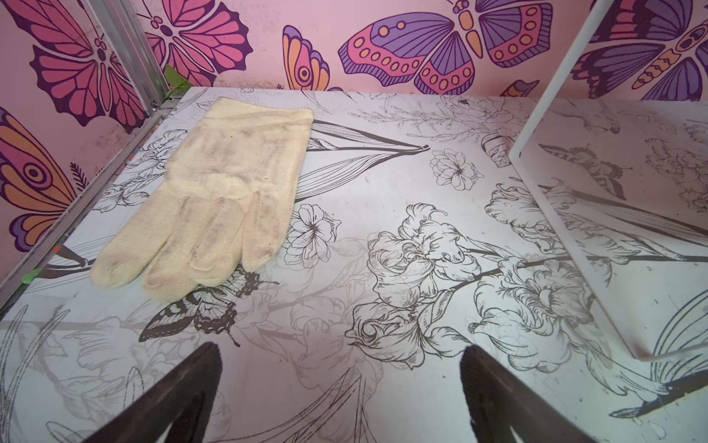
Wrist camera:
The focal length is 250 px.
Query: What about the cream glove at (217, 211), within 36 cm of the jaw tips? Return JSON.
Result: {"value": true}
